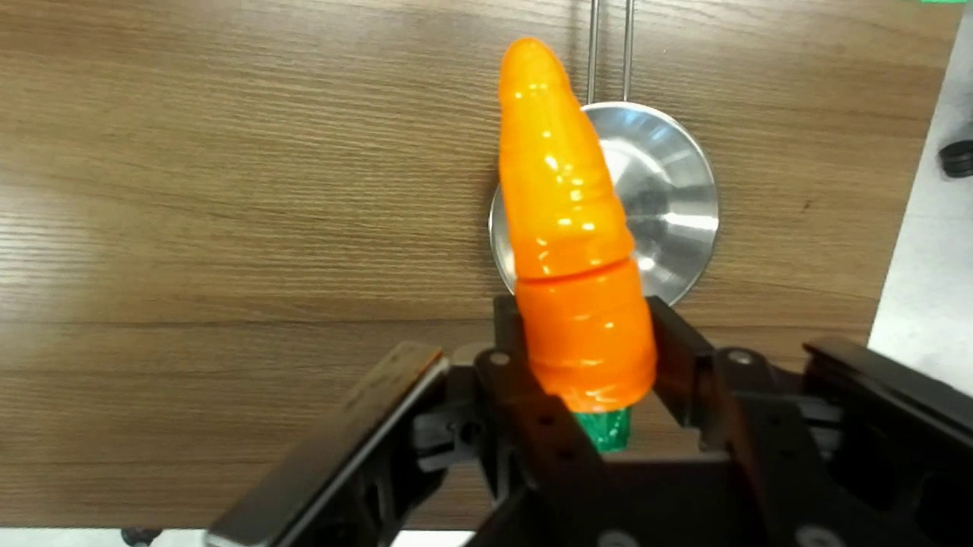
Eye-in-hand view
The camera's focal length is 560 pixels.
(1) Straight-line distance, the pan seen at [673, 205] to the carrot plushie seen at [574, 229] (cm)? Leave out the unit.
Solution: 23.5
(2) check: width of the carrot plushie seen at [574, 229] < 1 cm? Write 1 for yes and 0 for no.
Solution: 0
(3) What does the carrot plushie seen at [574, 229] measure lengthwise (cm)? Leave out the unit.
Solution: 11.3
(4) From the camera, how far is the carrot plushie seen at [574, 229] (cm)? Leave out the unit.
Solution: 14.1
